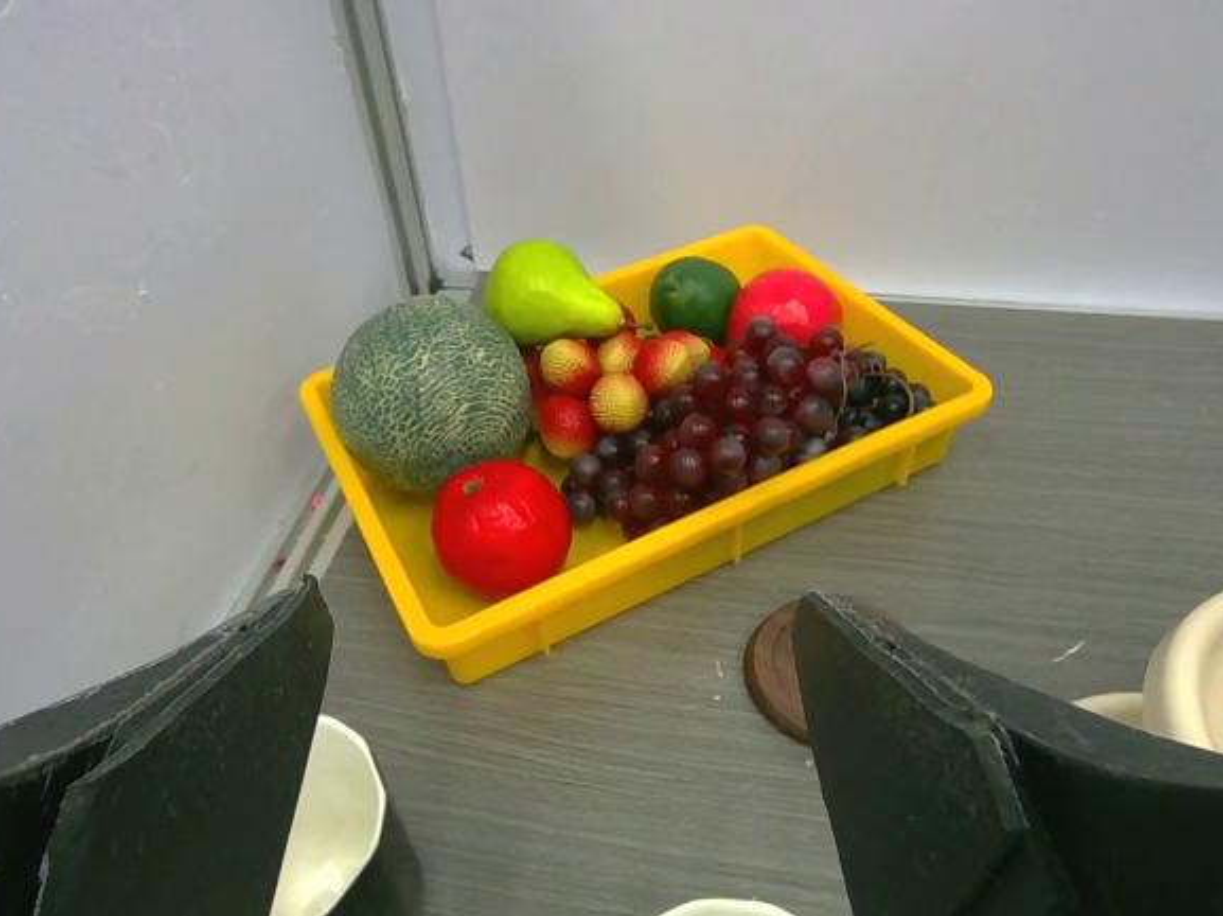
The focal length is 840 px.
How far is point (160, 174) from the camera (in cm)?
44.1
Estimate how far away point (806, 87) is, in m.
0.598
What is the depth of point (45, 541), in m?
0.390
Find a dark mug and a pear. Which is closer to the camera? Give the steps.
Dark mug: at (350, 885), depth ≈ 27.4 cm
Pear: at (543, 295), depth ≈ 50.9 cm
Compare the depths: 27.4 < 50.9
Answer: dark mug
